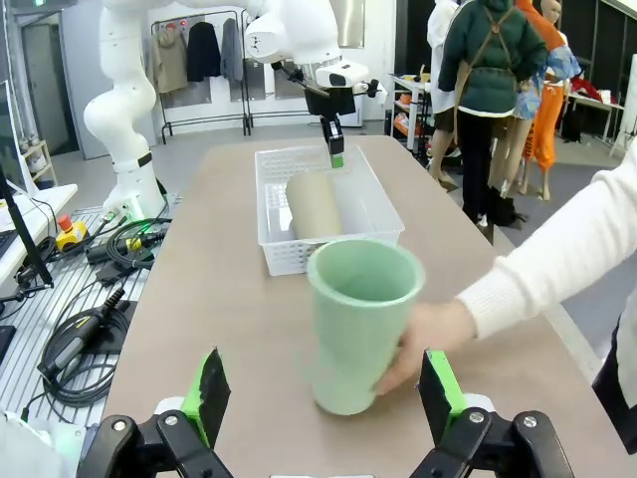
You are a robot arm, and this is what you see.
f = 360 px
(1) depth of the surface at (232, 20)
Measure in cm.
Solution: approx. 307.6 cm
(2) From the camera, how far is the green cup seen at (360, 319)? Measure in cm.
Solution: approx. 25.0 cm
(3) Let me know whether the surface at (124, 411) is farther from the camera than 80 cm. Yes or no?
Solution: no
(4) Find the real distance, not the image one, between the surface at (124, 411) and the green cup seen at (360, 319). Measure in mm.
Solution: approx. 303 mm
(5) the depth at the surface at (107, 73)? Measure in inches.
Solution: approx. 27.7 in
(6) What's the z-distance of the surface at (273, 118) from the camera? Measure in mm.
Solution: approx. 3901 mm
